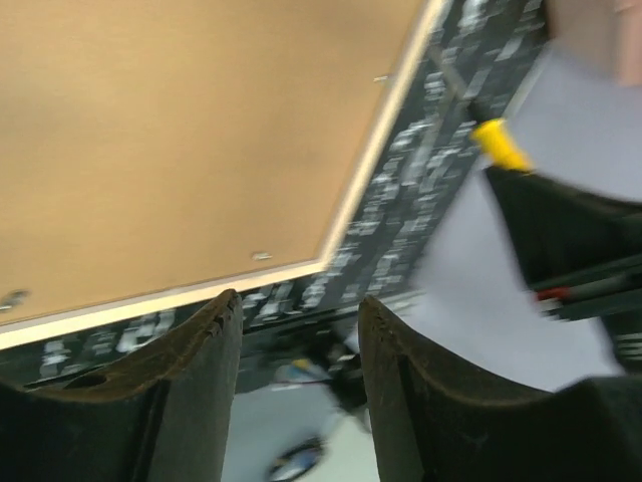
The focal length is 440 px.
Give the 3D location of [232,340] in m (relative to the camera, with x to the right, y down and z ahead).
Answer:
(-0.026, 0.030, 0.127)

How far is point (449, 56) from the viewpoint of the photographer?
48.1 cm

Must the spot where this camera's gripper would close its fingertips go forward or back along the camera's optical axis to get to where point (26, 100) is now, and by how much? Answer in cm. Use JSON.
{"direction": "forward", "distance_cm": 7.5}

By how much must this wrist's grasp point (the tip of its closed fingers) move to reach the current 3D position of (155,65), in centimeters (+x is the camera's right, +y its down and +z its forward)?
(-9.3, -12.6, 11.2)

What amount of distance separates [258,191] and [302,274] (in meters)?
0.15

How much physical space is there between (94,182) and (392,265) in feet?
1.69

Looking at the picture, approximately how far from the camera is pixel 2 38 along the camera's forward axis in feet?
0.67

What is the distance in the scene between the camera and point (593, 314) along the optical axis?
245 mm

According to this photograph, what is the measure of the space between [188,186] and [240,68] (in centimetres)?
9.5

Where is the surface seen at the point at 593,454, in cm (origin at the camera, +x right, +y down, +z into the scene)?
(2.1, 1.7, 3.4)

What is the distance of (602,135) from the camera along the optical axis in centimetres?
65.4

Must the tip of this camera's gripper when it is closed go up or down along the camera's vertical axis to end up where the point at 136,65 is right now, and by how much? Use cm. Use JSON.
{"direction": "up", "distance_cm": 12.3}

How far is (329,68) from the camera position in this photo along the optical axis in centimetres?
35.8

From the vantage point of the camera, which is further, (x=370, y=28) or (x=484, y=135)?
(x=370, y=28)

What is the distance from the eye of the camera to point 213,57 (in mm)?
283

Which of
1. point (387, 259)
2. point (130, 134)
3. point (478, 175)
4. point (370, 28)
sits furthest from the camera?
point (478, 175)

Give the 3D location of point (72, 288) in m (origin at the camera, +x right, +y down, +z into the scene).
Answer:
(-0.182, 0.035, 0.310)

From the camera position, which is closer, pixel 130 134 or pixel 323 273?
pixel 130 134

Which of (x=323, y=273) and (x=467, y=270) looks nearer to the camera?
(x=323, y=273)

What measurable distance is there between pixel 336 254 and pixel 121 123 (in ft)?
1.13

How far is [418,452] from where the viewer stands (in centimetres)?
7.1

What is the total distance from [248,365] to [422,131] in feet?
1.24

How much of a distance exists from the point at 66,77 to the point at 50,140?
3.7 centimetres

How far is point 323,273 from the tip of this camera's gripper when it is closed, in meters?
0.42

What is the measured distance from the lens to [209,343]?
9.7 cm

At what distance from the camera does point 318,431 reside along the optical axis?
97.9cm

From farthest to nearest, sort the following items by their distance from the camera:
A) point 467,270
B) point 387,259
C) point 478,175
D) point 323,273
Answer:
point 467,270 > point 478,175 > point 387,259 > point 323,273
